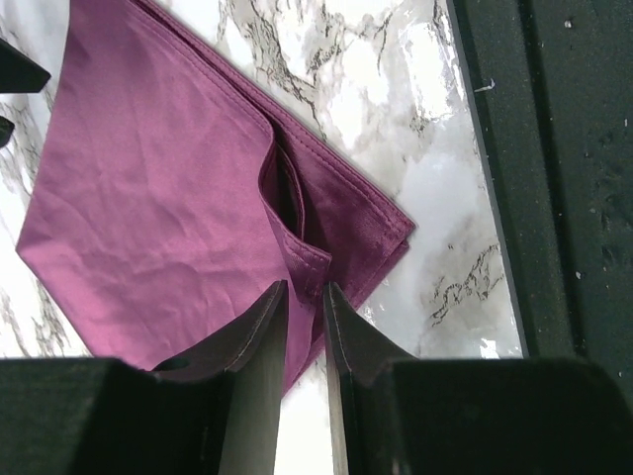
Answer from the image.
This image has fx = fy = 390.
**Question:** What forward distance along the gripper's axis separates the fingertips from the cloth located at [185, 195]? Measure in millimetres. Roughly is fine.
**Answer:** 81

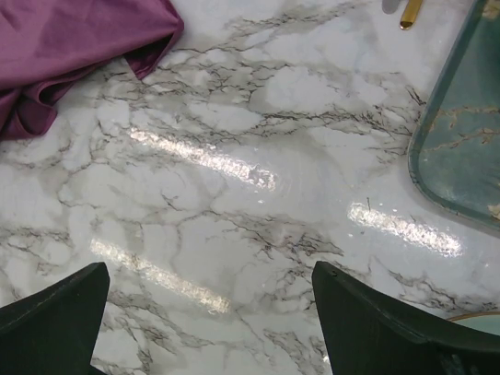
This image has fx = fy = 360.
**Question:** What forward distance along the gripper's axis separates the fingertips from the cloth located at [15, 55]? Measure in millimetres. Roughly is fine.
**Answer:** 287

